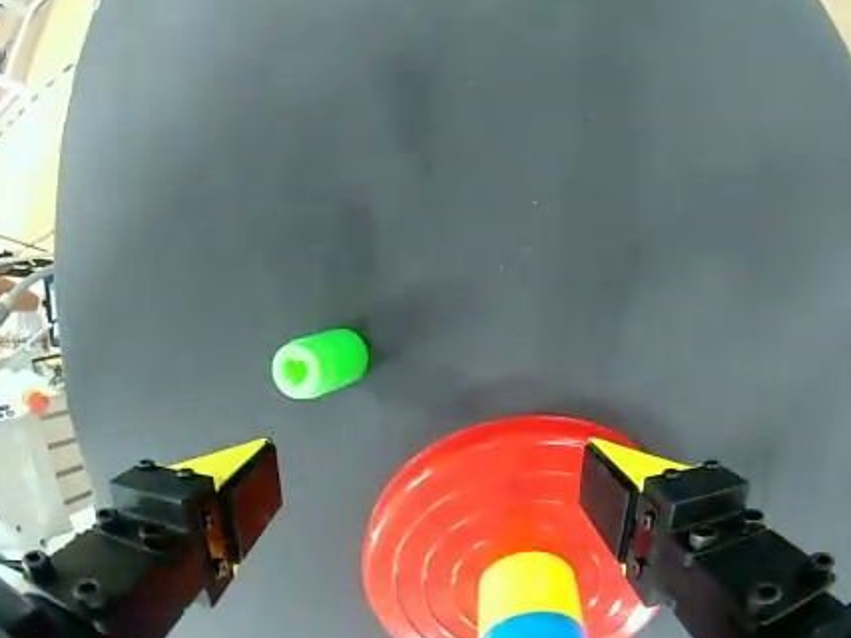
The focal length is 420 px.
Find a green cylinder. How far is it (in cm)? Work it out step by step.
Pixel: (319, 363)
Edge pixels: (312, 336), (328, 394)
Apparent size = sqrt((328 - 312)**2 + (394 - 336)**2) = 60 px
Real size ~ 2.4 cm
Distance = focal length * real size / apparent size = 420 * 2.4 / 60 = 16.8 cm
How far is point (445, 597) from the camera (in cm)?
16.9
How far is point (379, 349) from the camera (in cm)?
20.2
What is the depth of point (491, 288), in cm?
19.5
